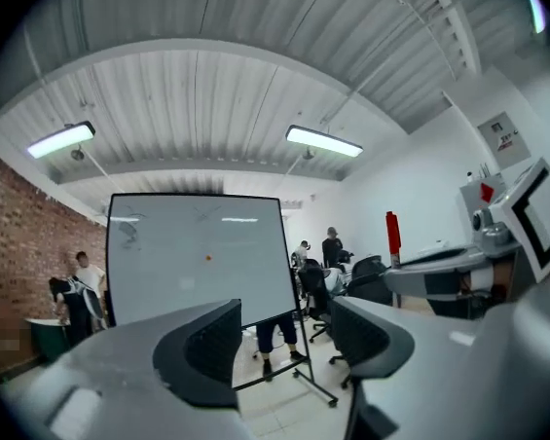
### What's the z-distance of pixel (252, 202) from the camera? [metres] Just the number.
1.06

### Let me know the depth of pixel (155, 290). [metres] Just the number.
0.63

### Can you tell me whether pixel (221, 164) or pixel (149, 235) is closer to the camera?
pixel (149, 235)

### Please compare pixel (161, 191) and pixel (289, 95) and say which is nearer to the camera.
pixel (289, 95)

### In this image, is pixel (402, 218) over 4m away from the camera? Return a boolean.
false

### What's the spatial distance between pixel (221, 164) and pixel (155, 290)? [metres] Just the number.
2.09

### Compute the norm of the vector from pixel (289, 95) to pixel (149, 235). [metres] Just the number.
1.81

